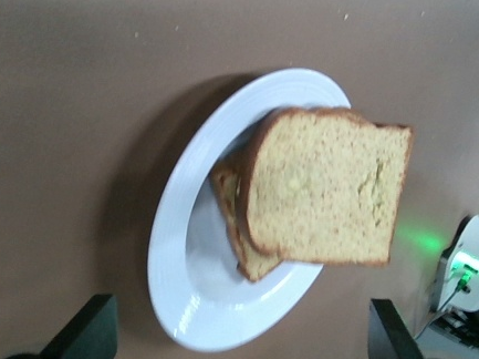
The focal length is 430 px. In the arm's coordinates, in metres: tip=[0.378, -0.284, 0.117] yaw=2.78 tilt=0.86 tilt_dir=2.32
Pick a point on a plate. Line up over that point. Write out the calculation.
Plate: pixel (177, 266)
Spot straight below the gripper: (90, 207)
Offset right in the picture ≈ 0.033 m
Offset up in the picture ≈ -0.045 m
Picture right, in the arm's axes = (cos(yaw), sin(yaw)) = (cos(2.78), sin(2.78)) = (-0.935, 0.354)
Picture up, in the arm's axes = (-sin(yaw), cos(yaw)) = (-0.354, -0.935)
Move = offset right × picture right + offset up × picture up = 0.033 × (-0.935, 0.354) + (-0.045) × (-0.354, -0.935) = (-0.015, 0.054) m
New position = tip + move = (0.378, -0.284) + (-0.015, 0.054) = (0.363, -0.230) m
Length of the move = √((-0.015)² + 0.054²) = 0.056 m
Lined up to begin with (within 0.02 m)? 0.056 ≥ 0.02, so no
